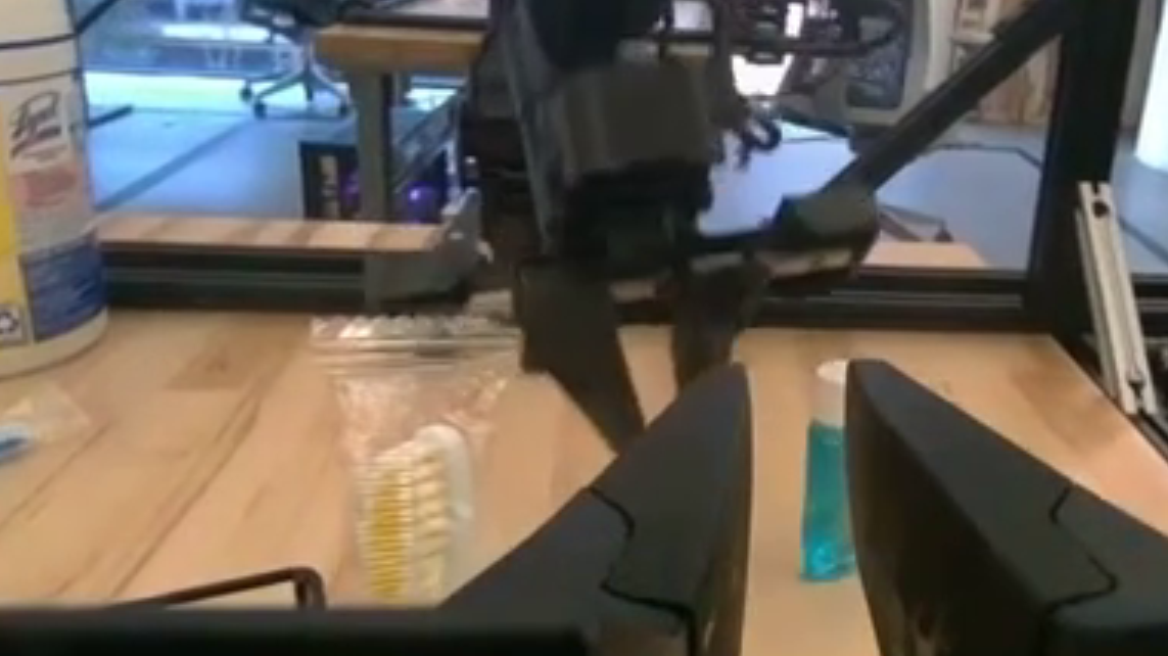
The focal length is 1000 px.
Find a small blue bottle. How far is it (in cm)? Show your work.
Position in the image: (820, 498)
Edge pixels: (827, 363), (827, 580)
Size in pixels = 580 - 363 = 217 px
Physical size: about 9.2 cm
Distance from the camera = focal length * physical size / size in pixels = 1000 * 9.2 / 217 = 42.4 cm
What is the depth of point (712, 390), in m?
0.10
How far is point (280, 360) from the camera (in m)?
0.57
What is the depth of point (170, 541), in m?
0.41
